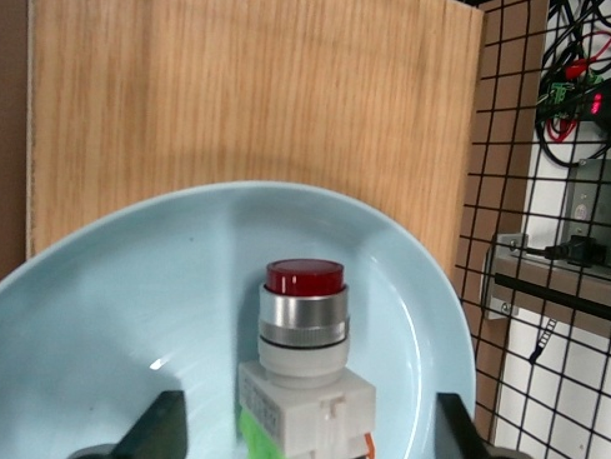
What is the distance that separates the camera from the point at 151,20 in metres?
0.137

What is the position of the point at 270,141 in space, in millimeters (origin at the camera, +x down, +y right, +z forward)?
(-28, -11, 157)

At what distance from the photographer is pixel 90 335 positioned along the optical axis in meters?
0.135

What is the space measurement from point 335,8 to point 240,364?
119mm

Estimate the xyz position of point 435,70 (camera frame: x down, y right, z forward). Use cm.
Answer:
(-6.0, 4.9, 18.0)

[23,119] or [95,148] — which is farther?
[23,119]

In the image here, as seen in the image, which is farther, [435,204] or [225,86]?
[435,204]

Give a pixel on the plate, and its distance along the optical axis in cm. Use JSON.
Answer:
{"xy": [88, 315], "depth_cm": 13.3}

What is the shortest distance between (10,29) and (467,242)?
0.352m

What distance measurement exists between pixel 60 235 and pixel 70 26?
0.178ft

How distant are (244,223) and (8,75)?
0.193 meters

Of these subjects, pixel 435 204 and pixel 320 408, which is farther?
pixel 435 204

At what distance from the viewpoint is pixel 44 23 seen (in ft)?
0.415

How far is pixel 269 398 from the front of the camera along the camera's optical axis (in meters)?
0.136

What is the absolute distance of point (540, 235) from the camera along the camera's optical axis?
18.63 inches

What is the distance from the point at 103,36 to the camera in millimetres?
132

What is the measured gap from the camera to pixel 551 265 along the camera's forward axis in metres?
0.382

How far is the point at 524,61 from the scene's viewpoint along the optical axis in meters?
0.416

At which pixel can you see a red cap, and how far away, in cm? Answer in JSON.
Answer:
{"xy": [305, 277], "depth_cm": 13.9}
